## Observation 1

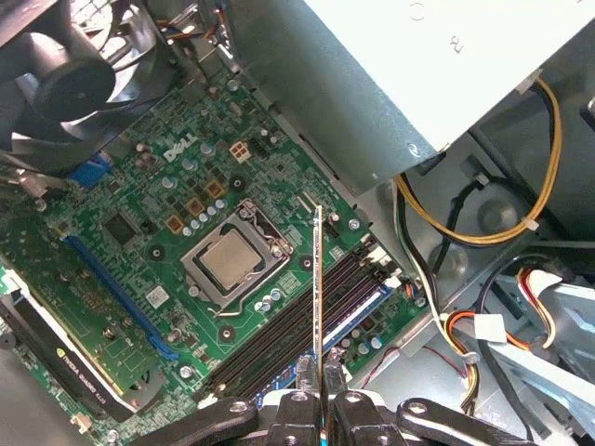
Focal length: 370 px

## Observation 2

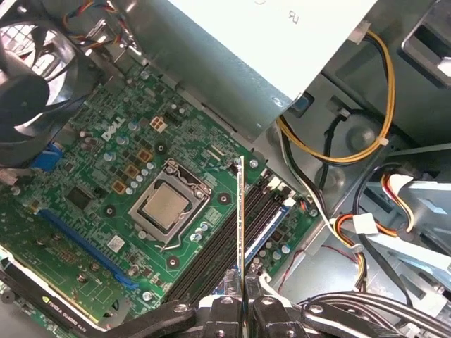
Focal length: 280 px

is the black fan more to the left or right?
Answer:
Left
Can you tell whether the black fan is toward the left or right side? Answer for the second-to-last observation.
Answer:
Left
